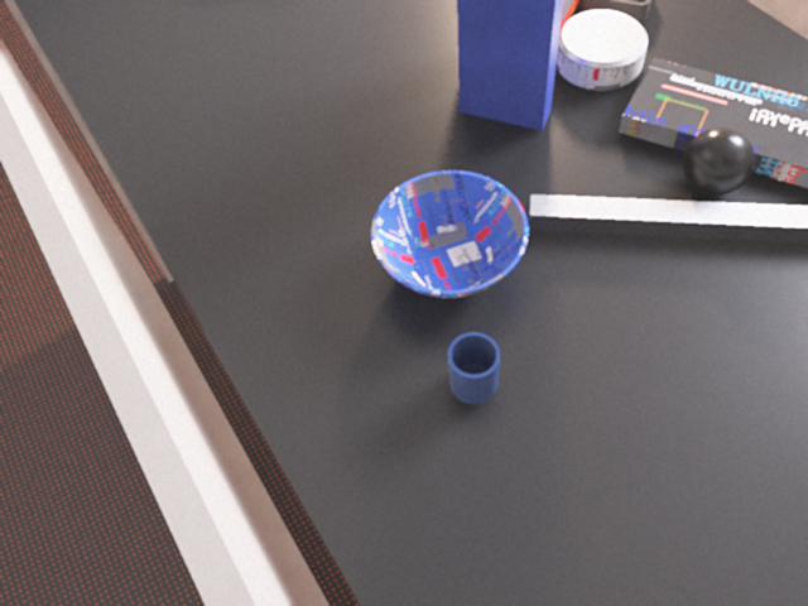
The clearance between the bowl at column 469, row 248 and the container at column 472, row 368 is 34 mm.
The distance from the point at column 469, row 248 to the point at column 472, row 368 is 115 mm.
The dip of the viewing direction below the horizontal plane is 57°.
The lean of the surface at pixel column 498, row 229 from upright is 37°.
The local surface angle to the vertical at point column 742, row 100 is 90°.
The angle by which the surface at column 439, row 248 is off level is 0°.
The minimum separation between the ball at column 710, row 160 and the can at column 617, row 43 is 110 mm.
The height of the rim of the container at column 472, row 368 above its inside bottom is 42 mm.
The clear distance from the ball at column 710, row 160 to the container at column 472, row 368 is 238 mm.
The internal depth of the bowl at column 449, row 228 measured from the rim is 43 mm.
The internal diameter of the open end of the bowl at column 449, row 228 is 119 mm.
